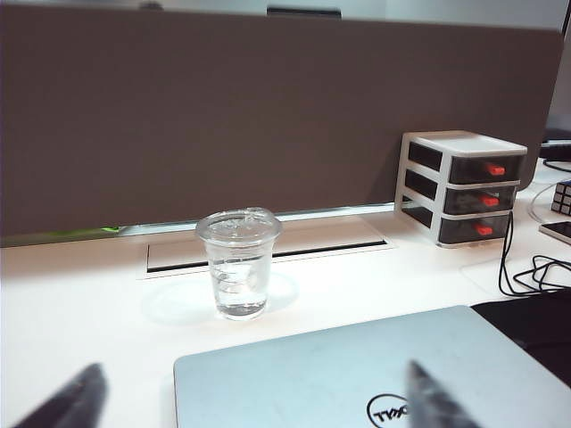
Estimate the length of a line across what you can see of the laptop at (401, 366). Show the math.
Actual size ≈ 33.5 cm
Edge pixels: (175, 366), (543, 366)
Apparent size = 543 - 175 = 368 px
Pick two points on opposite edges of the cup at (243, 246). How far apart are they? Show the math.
Actual size ≈ 12.2 cm
Edge pixels: (234, 210), (260, 312)
Apparent size = √((260 - 234)² + (312 - 210)²) = 105 px
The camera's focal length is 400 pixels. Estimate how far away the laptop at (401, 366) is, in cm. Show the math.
Distance from the camera = focal length × actual size / apparent size = 400 × 33.5 / 368 = 36.4 cm
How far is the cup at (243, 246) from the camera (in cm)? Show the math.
Distance from the camera = focal length × actual size / apparent size = 400 × 12.2 / 105 = 46.5 cm
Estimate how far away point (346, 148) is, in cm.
70.2
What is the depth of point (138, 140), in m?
0.60
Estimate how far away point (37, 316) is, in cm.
46.2
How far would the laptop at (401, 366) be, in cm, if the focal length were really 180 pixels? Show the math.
Distance from the camera = focal length × actual size / apparent size = 180 × 33.5 / 368 = 16.4 cm
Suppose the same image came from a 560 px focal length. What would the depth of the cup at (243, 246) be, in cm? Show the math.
Distance from the camera = focal length × actual size / apparent size = 560 × 12.2 / 105 = 65.1 cm
